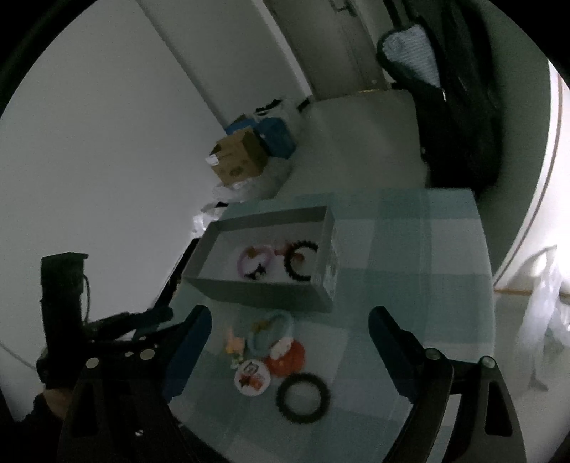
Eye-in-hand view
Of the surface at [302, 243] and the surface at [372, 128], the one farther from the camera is the surface at [372, 128].
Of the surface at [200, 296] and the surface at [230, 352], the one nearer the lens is the surface at [230, 352].
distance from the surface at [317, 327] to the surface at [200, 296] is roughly 7.4 inches
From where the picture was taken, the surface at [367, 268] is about 8.8 inches away.
